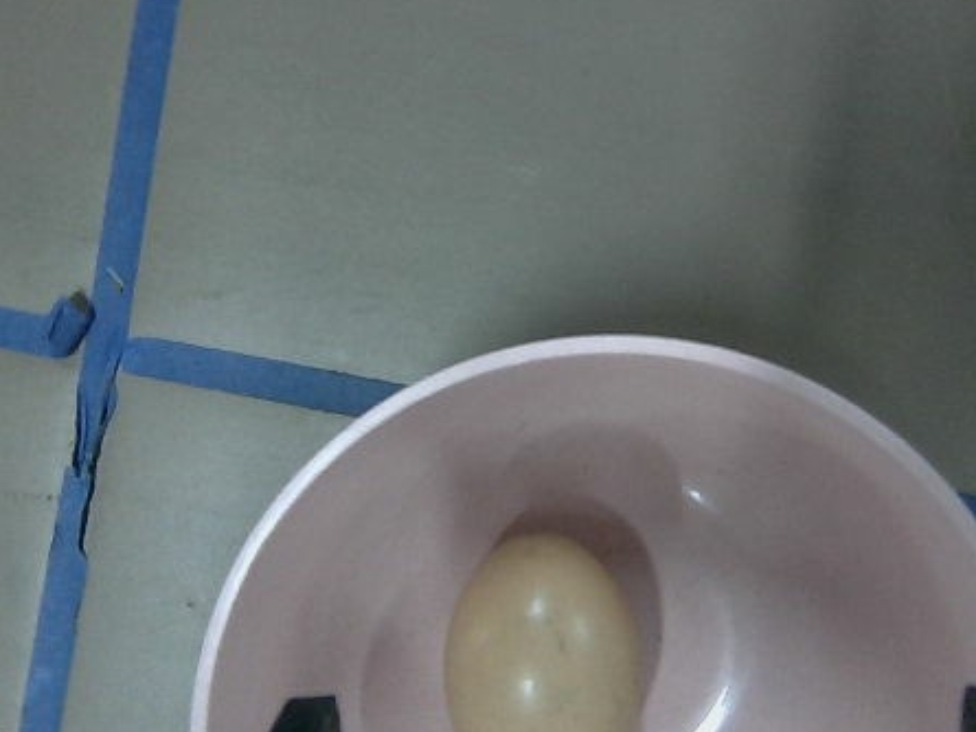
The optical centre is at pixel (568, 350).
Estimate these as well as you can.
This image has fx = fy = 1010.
I'm trying to figure out where the egg is compared to the tips of the gripper fingers. Can you give me x, y, z in m? The axes follow the camera: x right, y down, z forward. Answer: (-0.017, -0.001, 0.047)
